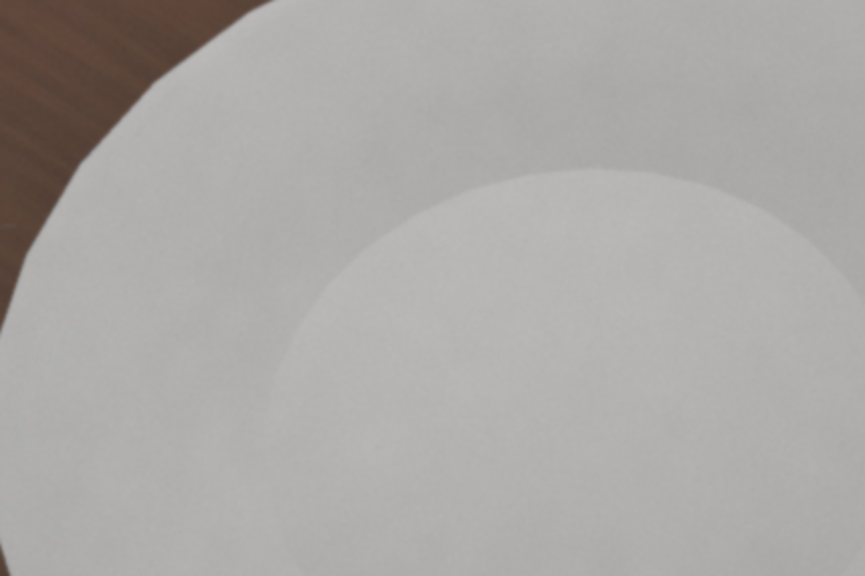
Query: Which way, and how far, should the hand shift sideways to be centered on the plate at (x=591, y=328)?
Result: Right by 0.021 metres.
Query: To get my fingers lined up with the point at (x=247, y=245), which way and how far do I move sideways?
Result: Left by 0.044 metres.
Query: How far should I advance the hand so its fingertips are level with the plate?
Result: 0.102 metres.
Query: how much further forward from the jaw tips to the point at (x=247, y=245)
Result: 0.095 metres.
